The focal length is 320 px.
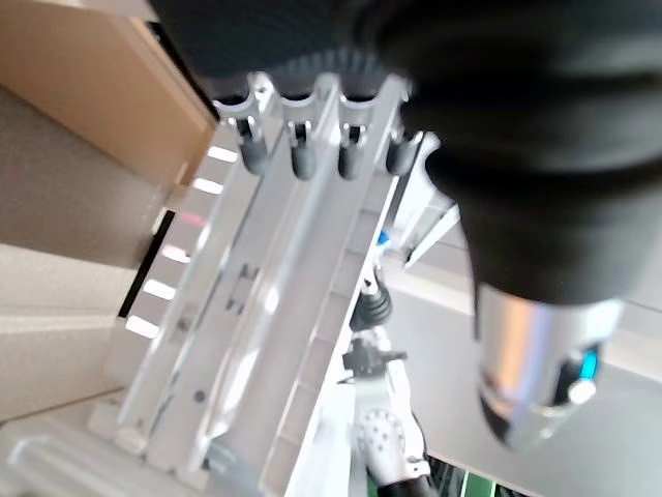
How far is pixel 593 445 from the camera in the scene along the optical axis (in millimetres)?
672

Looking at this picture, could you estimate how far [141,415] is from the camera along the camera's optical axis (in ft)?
0.64

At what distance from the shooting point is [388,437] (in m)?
0.32

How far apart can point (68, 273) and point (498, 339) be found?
2.967 ft

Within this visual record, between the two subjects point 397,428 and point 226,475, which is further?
point 397,428

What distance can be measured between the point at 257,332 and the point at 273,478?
8.1cm

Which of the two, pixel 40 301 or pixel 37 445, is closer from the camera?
pixel 37 445

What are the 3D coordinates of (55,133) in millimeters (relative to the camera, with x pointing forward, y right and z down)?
(603, -532, -253)

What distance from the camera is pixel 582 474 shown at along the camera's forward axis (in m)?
0.66

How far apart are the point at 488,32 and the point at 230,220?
202 millimetres

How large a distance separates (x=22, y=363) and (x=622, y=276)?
97.8 cm

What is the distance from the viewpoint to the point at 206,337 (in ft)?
0.70

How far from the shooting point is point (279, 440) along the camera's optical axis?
0.611 feet

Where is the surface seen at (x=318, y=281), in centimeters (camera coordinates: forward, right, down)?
(21.1, -1.3, 0.9)

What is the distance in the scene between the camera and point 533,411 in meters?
0.10

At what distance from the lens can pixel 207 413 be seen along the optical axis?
0.624ft

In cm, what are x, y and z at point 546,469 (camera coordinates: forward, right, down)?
(67.7, 43.6, 42.3)

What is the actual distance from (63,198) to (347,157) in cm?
75.7

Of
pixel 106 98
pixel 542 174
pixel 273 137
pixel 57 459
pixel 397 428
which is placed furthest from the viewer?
pixel 106 98

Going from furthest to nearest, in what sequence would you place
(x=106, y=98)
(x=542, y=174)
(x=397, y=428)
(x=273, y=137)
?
(x=106, y=98)
(x=397, y=428)
(x=273, y=137)
(x=542, y=174)

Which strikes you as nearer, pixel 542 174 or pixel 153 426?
pixel 542 174

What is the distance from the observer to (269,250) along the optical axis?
0.21m
